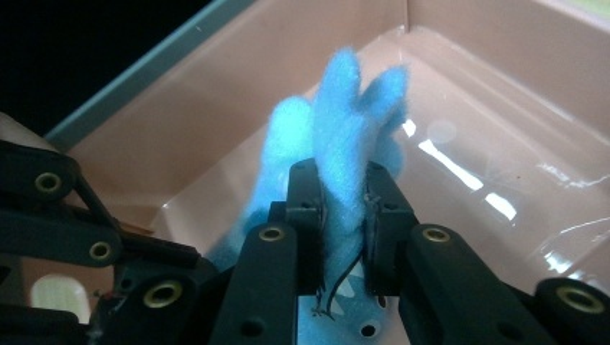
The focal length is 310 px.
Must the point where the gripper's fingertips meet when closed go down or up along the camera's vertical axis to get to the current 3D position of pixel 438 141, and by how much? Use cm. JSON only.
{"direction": "up", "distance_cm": 2.4}

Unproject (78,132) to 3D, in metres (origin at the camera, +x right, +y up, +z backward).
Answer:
(-0.115, 0.020, -0.159)

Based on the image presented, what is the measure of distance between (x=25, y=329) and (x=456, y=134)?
200mm

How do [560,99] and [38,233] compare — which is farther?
[560,99]

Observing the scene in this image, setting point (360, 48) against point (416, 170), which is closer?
point (416, 170)

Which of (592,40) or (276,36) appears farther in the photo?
(276,36)

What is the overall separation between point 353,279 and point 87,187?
0.078m

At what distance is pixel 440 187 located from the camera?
168mm

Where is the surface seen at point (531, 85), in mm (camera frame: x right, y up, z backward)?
(124, 47, -169)

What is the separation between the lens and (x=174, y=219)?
8.44 inches

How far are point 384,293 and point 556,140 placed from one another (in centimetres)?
14.5

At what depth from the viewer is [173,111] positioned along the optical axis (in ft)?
0.586

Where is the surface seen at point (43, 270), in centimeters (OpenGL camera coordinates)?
(-12.3, -4.7, -14.7)

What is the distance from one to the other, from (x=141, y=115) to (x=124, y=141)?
0.019m

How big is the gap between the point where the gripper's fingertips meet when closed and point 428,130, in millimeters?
101

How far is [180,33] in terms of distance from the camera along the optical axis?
6.11 inches

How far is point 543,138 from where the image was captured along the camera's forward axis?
0.162 meters

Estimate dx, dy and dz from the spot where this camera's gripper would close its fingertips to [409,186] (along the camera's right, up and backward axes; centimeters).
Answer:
(5.0, -0.1, -6.2)

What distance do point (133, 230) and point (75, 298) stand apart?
5.9 centimetres

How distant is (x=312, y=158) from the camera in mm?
96

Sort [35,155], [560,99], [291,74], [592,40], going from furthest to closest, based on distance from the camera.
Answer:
[291,74], [560,99], [592,40], [35,155]

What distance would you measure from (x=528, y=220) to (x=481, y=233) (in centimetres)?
2.2

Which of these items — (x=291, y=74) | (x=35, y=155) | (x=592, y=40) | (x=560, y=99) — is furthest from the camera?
(x=291, y=74)

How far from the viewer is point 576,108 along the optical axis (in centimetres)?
15.5

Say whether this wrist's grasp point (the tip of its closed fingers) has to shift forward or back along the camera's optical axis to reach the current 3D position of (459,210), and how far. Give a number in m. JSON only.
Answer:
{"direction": "forward", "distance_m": 0.049}

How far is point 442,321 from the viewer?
0.166ft

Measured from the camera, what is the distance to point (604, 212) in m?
0.143
